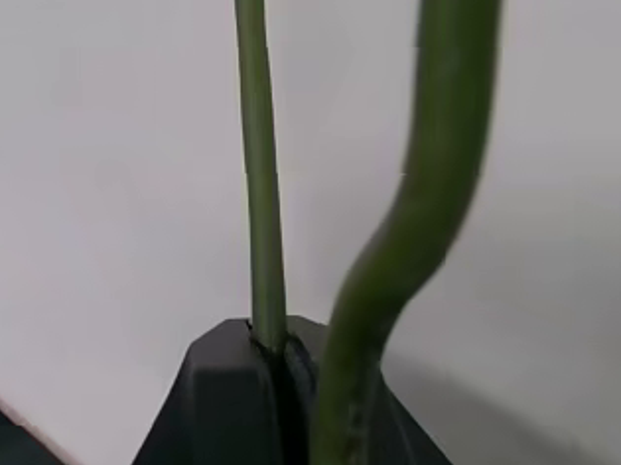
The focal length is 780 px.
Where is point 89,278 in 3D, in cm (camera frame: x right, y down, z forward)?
(-3.7, 0.8, 12.7)

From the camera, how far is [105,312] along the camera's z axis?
0.409ft

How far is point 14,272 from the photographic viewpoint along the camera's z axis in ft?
0.42

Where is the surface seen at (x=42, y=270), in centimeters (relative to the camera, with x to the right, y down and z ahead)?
(-4.6, 0.7, 12.9)

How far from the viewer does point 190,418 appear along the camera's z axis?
0.07 meters

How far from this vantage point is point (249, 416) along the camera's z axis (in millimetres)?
70

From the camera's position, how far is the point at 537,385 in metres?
0.10

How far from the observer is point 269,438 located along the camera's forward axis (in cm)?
6.8

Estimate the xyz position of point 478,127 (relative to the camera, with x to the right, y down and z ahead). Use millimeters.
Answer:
(11, -7, 57)

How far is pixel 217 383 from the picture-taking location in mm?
74

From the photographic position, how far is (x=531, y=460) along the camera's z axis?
10.2 centimetres

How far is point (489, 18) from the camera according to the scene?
0.06 metres
